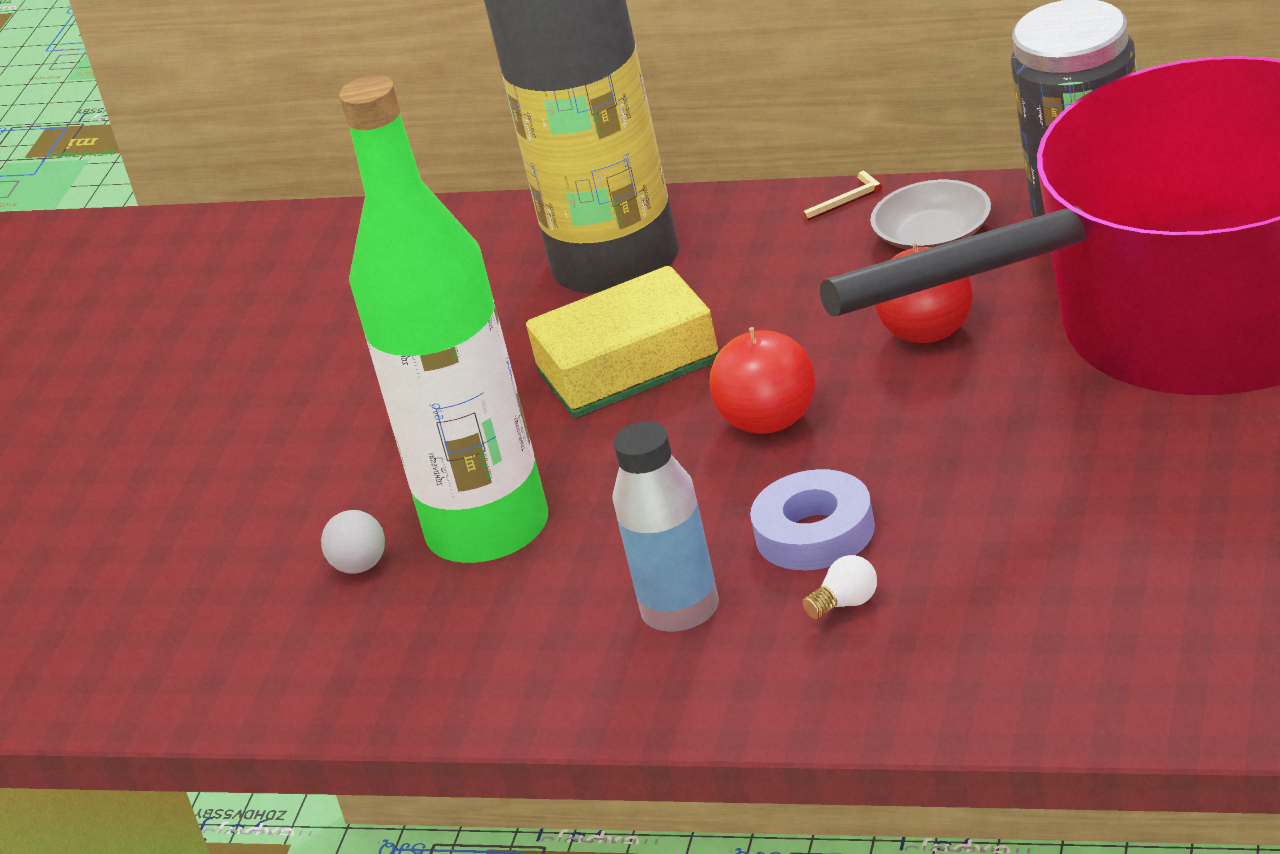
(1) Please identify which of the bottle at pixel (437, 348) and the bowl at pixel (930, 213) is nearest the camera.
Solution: the bottle
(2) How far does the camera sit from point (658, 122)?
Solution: Approximately 2.40 m.
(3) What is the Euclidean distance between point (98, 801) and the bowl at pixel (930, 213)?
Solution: It comes to 0.90 m.
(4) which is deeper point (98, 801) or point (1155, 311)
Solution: Point (98, 801) is farther.
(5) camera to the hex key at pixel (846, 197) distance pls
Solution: Somewhere near 2.01 m.
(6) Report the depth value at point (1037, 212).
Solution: Point (1037, 212) sits about 1.94 m away.
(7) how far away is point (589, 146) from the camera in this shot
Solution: 1.92 m or so.
